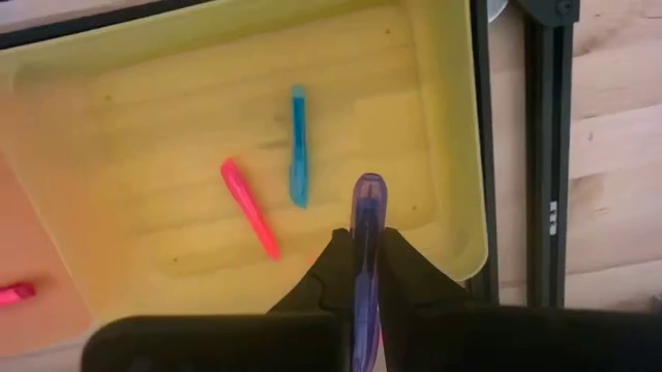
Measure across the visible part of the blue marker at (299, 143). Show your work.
Real size ≈ 8.8 cm
Edge pixels: (299, 85), (299, 206)
Size in pixels = 206 - 85 = 121 px
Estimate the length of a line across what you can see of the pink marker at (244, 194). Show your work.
Real size ≈ 8.8 cm
Edge pixels: (225, 160), (278, 257)
Size in pixels = √((278 - 225)² + (257 - 160)²) = 111 px
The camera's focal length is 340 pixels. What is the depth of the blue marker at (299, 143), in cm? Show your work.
Distance from the camera = focal length × real size / size in pixels = 340 × 8.8 / 121 = 24.7 cm
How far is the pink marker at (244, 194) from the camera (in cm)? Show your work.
Distance from the camera = focal length × real size / size in pixels = 340 × 8.8 / 111 = 27.0 cm
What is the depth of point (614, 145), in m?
0.260
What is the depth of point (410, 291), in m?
0.066
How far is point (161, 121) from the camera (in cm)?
24.3
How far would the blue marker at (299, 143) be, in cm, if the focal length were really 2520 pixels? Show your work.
Distance from the camera = focal length × real size / size in pixels = 2520 × 8.8 / 121 = 183.3 cm
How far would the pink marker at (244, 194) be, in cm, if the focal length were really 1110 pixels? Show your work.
Distance from the camera = focal length × real size / size in pixels = 1110 × 8.8 / 111 = 88.0 cm
